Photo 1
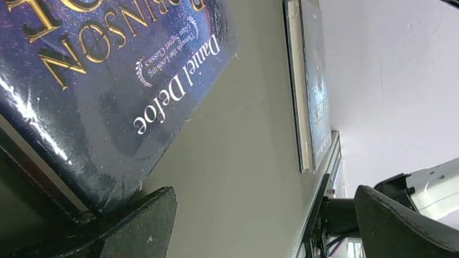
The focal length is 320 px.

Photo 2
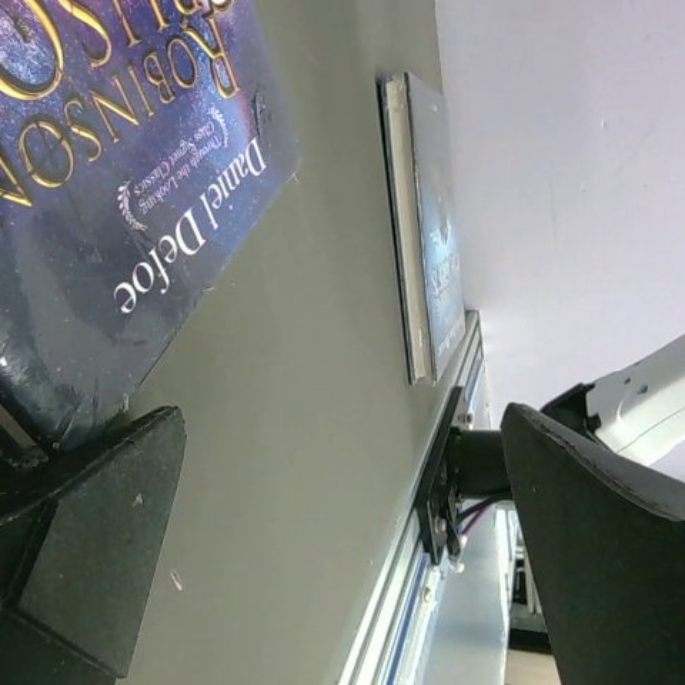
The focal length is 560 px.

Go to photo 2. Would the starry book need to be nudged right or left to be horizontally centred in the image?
Right.

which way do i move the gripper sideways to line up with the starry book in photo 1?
Left.

